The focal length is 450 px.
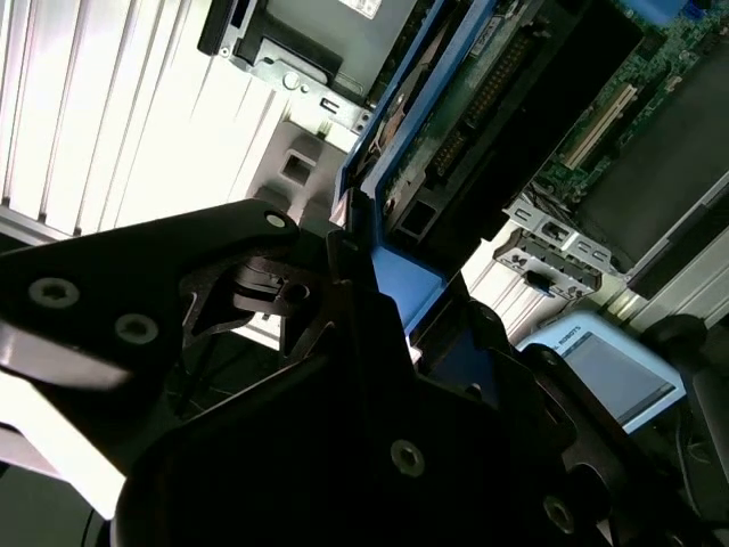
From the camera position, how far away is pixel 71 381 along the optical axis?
65mm

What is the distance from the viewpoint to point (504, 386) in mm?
96

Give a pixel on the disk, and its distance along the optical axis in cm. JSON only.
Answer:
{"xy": [410, 285], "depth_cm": 13.5}

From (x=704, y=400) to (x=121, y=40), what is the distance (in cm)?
71.4

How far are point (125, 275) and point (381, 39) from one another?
0.242 metres

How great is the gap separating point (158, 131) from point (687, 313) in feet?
2.117

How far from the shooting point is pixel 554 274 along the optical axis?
1.230ft

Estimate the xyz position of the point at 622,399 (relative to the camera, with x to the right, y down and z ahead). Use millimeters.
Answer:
(343, 169, 590)

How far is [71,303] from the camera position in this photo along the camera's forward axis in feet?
0.220

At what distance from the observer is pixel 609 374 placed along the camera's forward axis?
56.6 cm

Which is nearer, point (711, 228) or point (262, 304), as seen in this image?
point (262, 304)

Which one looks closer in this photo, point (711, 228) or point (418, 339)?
point (418, 339)

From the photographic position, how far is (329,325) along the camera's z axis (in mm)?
96

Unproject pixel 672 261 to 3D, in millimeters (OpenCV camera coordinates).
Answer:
(223, -7, 321)

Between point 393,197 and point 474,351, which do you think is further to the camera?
point 393,197

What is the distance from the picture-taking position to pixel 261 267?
0.343ft

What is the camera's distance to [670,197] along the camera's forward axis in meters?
0.333

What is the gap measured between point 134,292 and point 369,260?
0.058m
